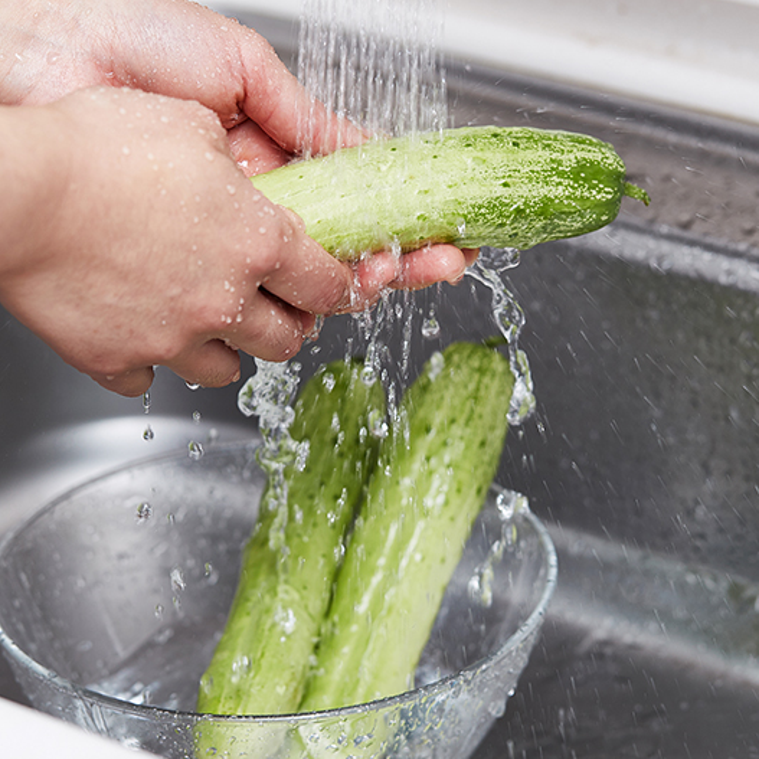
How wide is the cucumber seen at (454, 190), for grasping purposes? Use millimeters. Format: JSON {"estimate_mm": 48}
